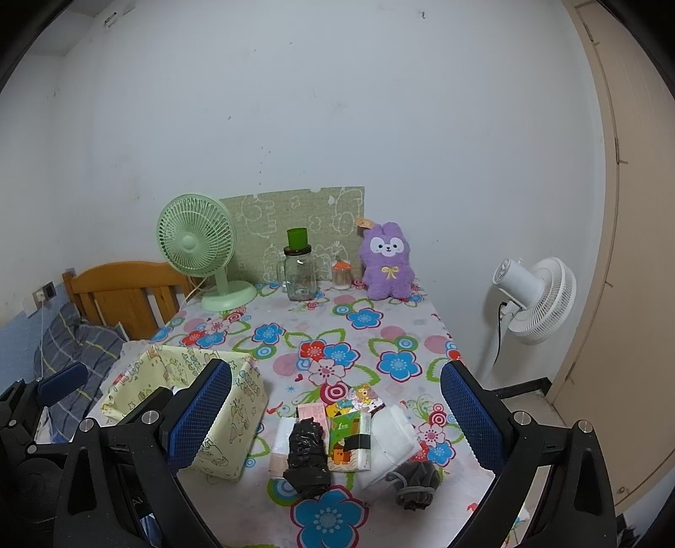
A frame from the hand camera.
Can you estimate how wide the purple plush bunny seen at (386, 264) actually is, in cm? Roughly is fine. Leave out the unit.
13

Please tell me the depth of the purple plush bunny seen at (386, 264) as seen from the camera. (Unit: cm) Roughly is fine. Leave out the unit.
66

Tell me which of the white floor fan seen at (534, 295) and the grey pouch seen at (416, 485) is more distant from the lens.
white floor fan

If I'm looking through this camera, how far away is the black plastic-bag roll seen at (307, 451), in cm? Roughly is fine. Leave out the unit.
26

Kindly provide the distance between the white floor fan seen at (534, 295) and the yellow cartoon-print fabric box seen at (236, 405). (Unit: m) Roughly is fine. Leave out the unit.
0.79

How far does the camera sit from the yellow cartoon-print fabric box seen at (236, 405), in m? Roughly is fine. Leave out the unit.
0.27

